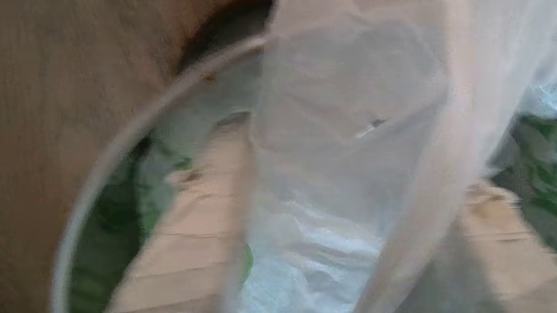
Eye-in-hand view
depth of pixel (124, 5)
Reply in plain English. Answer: From the lens, pixel (124, 5) is about 14.7 inches away.
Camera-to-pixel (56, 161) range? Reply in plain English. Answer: Pixel (56, 161) lies at roughly 16.5 inches from the camera.
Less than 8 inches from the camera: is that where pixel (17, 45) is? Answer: No
